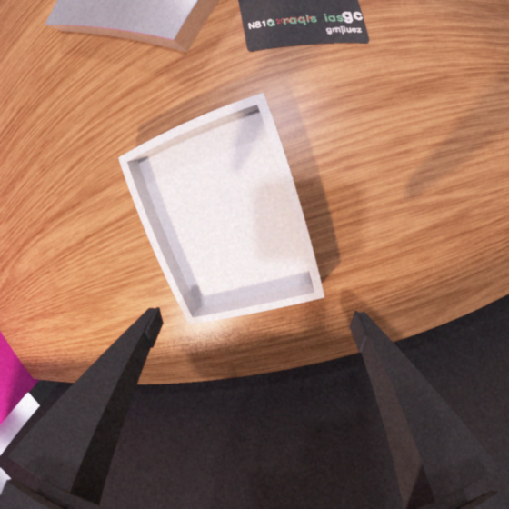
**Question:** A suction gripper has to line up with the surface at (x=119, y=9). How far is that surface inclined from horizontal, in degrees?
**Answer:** 0°.

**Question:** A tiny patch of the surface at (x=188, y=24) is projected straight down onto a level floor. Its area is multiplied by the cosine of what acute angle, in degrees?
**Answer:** 89°.

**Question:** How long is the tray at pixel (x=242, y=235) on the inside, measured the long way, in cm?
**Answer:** 12.8 cm.

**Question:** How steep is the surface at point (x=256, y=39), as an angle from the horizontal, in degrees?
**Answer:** 0°.

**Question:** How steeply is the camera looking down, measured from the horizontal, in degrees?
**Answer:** 67°.

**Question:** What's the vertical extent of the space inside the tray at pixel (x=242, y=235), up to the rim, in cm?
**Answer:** 1.5 cm.

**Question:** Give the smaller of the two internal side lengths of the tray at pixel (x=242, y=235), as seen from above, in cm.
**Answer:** 9.7 cm.

